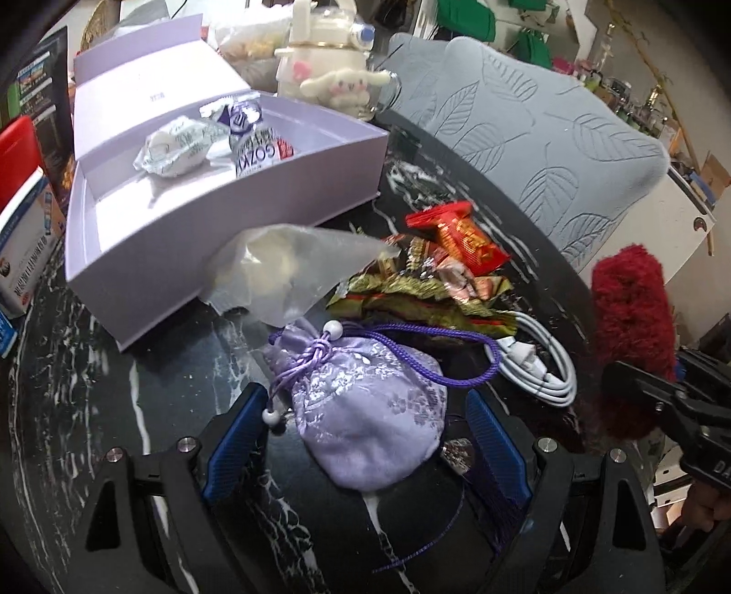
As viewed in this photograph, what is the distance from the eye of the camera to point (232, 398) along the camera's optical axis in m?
0.116

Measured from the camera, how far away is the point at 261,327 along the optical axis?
0.140m

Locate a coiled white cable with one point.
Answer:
(539, 365)

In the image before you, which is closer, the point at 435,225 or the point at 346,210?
the point at 435,225

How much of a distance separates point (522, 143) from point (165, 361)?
498 mm

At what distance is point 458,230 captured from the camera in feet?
0.551

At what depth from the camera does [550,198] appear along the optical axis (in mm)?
313

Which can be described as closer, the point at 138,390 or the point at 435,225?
the point at 138,390

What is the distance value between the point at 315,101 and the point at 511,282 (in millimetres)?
239

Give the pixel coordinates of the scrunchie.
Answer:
(632, 315)

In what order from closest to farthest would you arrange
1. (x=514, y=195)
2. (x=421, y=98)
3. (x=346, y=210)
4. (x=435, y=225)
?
1. (x=435, y=225)
2. (x=346, y=210)
3. (x=514, y=195)
4. (x=421, y=98)

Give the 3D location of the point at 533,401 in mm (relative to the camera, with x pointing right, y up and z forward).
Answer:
(100, -54, 138)

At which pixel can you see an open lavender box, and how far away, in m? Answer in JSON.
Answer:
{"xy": [219, 228], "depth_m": 0.128}

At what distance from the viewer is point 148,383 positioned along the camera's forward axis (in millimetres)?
109

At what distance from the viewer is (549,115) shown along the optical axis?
0.287 m

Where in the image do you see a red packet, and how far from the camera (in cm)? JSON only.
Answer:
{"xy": [462, 238], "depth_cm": 16.7}

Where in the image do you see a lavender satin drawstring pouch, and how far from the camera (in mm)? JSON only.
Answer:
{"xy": [365, 411], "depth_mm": 91}

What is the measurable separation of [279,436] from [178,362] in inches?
2.59

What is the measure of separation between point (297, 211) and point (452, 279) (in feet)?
0.347

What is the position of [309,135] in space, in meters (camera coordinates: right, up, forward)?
(-0.053, 0.167, 0.230)

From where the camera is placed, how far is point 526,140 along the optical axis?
12.75 inches

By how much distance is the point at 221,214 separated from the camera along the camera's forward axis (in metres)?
0.124

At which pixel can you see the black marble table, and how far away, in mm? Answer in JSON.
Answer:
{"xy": [136, 392], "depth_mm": 105}
